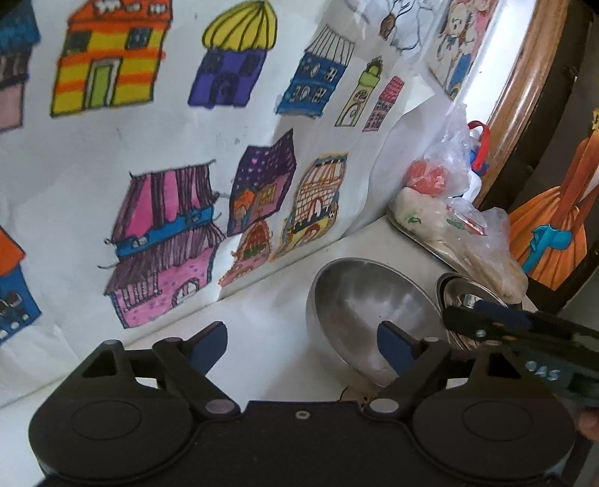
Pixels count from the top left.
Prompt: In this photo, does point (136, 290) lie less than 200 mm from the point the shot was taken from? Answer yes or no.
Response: Yes

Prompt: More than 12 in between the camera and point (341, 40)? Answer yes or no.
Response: No

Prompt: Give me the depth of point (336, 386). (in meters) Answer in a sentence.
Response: Measured from the camera, point (336, 386) is 0.196 m away.

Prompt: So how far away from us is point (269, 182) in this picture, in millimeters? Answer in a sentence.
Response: Seen from the camera, point (269, 182) lies at a depth of 174 mm.

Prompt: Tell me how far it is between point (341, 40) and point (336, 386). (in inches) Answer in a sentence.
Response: The distance of point (341, 40) from point (336, 386) is about 9.3 in.

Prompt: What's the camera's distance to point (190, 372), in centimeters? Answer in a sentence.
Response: In this image, the depth of point (190, 372) is roughly 7.3 cm.

